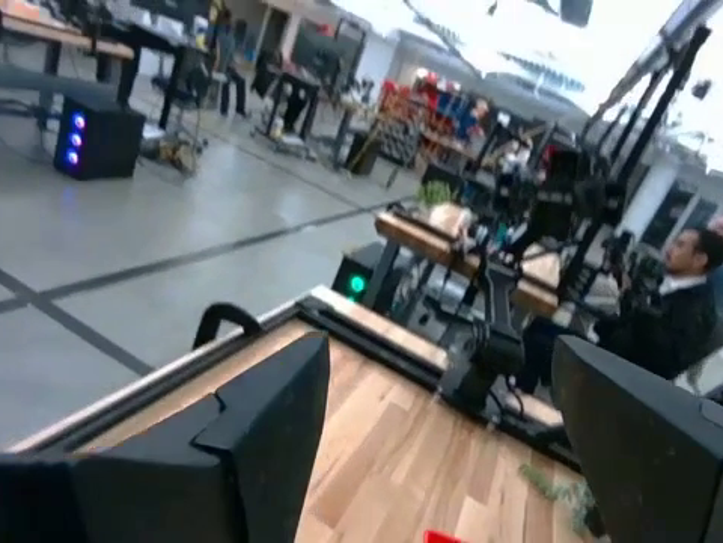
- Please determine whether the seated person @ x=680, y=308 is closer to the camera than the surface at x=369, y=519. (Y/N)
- N
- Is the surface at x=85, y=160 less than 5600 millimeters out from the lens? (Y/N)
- Y
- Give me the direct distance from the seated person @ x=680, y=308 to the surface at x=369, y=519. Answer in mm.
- 1779 millimeters
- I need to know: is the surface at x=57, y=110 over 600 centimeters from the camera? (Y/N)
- N
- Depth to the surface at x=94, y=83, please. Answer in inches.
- 141.1 inches
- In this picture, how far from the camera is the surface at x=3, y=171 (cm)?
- 303.7 centimeters
